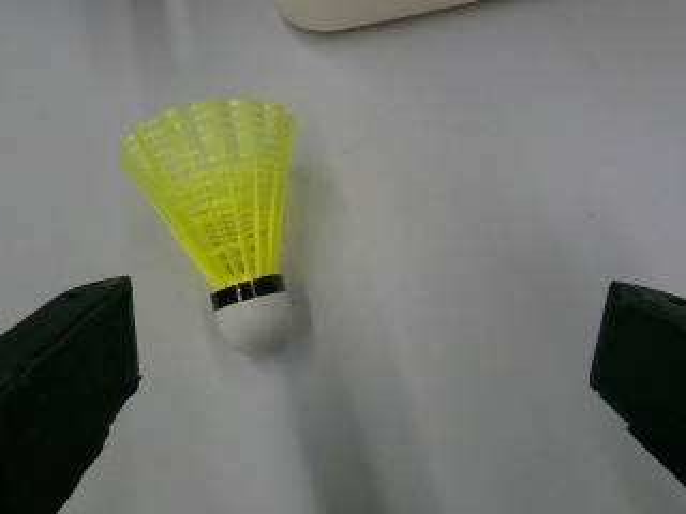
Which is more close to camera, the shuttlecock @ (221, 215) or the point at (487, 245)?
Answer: shuttlecock @ (221, 215)
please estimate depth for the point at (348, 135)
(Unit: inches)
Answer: 8.3
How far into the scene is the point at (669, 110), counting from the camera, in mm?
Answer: 215
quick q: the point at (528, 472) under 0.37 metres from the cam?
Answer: Yes
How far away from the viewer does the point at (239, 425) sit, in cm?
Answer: 16.1
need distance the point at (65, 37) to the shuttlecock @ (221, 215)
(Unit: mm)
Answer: 172
